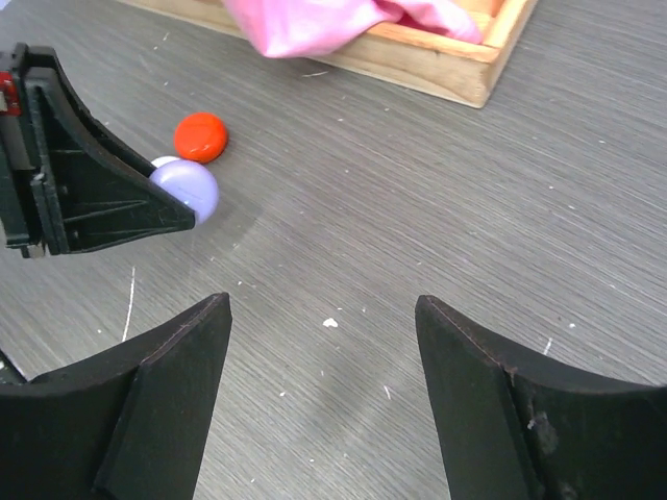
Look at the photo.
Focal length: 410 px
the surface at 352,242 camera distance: 33.0 centimeters.
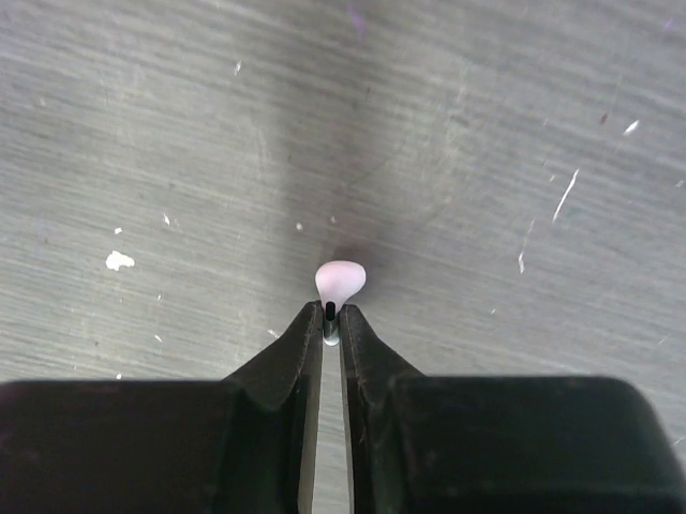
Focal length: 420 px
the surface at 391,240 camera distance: 14.3 centimeters.
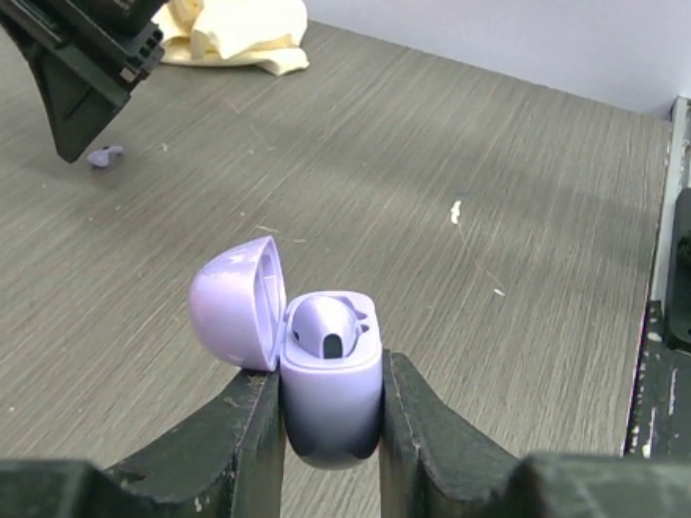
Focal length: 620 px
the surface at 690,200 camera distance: 51.7 centimeters.
